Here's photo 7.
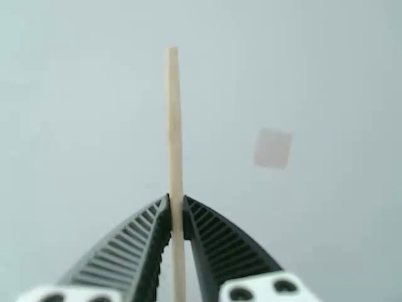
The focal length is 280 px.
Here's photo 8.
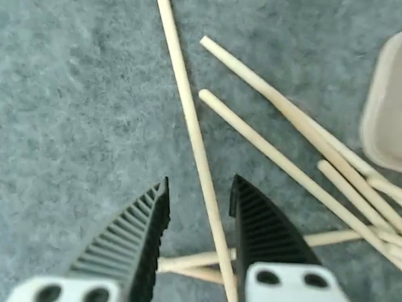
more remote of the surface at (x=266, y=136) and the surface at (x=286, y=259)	The surface at (x=266, y=136).
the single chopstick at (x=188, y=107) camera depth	146 millimeters.
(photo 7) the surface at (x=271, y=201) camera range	459 millimeters.
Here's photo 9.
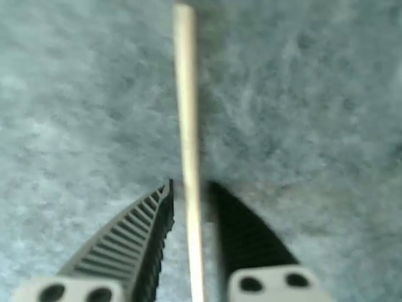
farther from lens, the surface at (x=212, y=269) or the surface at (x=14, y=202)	The surface at (x=212, y=269).
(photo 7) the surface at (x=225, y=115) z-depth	429 millimeters.
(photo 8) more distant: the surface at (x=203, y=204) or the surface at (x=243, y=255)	The surface at (x=203, y=204).
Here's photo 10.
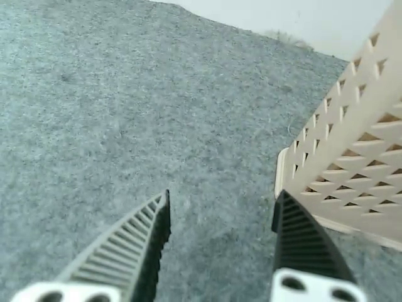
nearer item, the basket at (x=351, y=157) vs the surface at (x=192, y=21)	The basket at (x=351, y=157).
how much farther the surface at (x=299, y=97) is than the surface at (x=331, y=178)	138 millimeters.
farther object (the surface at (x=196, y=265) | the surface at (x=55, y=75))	The surface at (x=55, y=75).
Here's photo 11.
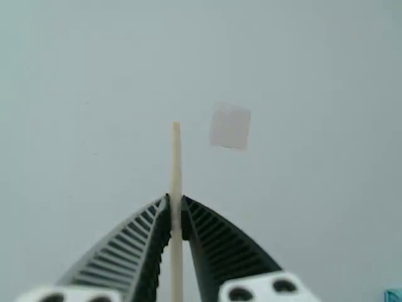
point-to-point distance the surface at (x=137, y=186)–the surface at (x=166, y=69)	148 millimeters.
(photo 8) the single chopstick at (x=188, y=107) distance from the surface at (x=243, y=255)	83 millimeters.
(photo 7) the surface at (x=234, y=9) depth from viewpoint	412 millimeters.
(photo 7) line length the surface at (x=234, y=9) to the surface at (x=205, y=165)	233 millimeters.
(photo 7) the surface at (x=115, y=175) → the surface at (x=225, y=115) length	188 millimeters.
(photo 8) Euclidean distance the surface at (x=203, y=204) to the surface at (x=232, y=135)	42 millimeters.
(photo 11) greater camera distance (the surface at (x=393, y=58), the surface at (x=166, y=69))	The surface at (x=393, y=58).
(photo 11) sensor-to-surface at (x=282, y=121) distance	396 millimeters.
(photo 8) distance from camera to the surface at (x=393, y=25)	148 millimeters.
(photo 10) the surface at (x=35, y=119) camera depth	243 millimeters.
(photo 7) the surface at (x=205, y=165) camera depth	439 millimeters.
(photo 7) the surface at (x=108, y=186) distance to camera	426 millimeters.
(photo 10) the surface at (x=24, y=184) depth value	205 millimeters.
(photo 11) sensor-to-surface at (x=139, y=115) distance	345 millimeters.
